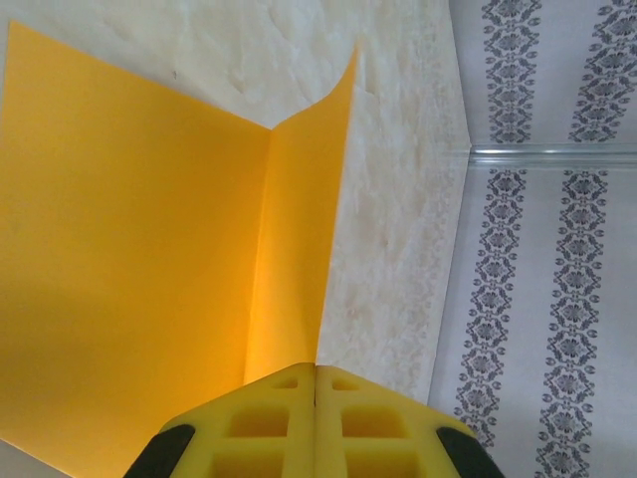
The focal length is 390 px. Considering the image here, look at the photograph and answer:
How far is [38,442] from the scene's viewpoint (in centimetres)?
11.1

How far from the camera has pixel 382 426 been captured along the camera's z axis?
2.86 inches

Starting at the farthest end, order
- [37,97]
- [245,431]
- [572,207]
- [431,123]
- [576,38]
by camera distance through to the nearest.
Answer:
[572,207]
[576,38]
[431,123]
[37,97]
[245,431]

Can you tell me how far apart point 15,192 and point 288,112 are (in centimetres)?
13.4

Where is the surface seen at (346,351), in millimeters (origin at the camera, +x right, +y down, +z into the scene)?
(28, 86, 310)

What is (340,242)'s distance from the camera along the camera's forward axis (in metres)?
0.28

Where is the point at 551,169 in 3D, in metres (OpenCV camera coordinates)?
(0.474, -0.143, 0.766)

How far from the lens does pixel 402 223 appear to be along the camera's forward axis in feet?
1.35

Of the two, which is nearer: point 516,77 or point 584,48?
point 584,48

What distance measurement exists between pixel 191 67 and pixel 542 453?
2.447ft

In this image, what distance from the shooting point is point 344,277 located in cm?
29.3

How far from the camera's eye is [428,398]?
2.160ft

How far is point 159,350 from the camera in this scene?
0.14 meters

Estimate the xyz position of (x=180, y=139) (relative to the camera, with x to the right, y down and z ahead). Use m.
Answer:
(-0.048, -0.038, 0.143)

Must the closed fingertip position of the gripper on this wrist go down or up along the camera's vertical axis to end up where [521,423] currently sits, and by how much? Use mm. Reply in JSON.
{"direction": "down", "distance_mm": 267}

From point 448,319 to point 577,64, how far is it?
46.4 cm

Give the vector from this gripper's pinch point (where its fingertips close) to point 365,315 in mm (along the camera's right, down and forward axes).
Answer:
(46, 29, 246)

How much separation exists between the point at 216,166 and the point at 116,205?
48 mm

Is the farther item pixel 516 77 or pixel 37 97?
pixel 516 77

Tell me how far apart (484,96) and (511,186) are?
0.703 feet

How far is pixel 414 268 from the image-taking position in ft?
1.57

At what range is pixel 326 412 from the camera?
0.07 m

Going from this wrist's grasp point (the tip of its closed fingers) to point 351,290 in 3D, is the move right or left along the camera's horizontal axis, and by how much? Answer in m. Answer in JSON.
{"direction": "right", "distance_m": 0.030}

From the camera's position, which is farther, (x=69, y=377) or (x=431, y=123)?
(x=431, y=123)

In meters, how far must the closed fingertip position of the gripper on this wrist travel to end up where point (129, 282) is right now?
0.07

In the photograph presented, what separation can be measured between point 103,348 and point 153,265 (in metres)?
0.03

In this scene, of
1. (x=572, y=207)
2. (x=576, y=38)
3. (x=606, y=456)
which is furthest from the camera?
(x=572, y=207)
